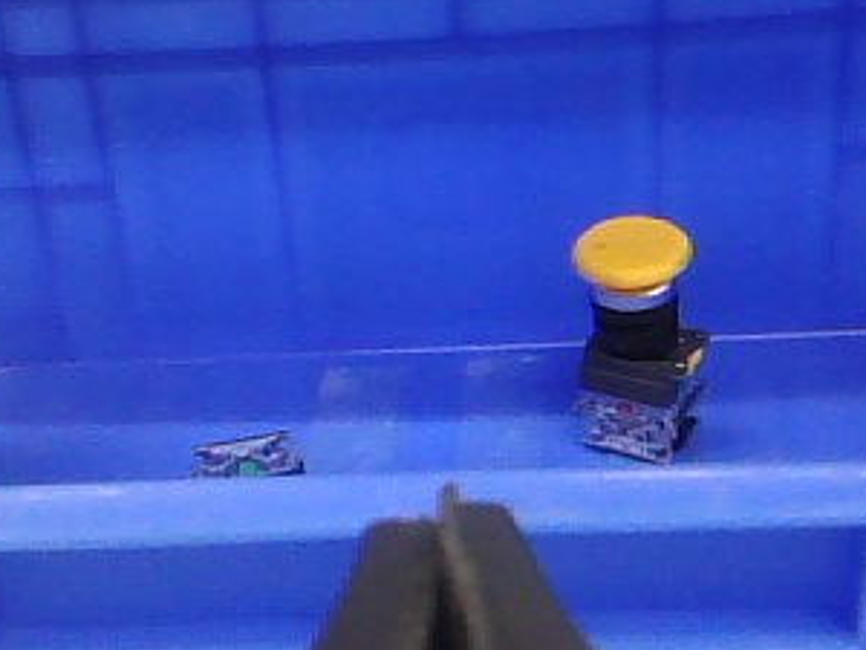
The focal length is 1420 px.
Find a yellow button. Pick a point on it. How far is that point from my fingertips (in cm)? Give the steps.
Where the fingertips would meet: at (449, 620), depth ~ 11.7 cm
Yellow button: at (630, 249), depth ~ 45.9 cm
Ahead = object depth - fingertip depth = 45.9 - 11.7 = 34.2 cm
Right of the fingertips ~ 6.8 cm
Down from the fingertips ~ -2.6 cm
Straight-line distance = sqrt(ahead**2 + right**2 + down**2) = sqrt(34.2**2 + 6.8**2 + (-2.6)**2) = 35.0 cm
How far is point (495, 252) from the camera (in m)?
0.536
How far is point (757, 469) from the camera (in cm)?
21.4
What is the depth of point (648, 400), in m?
0.475
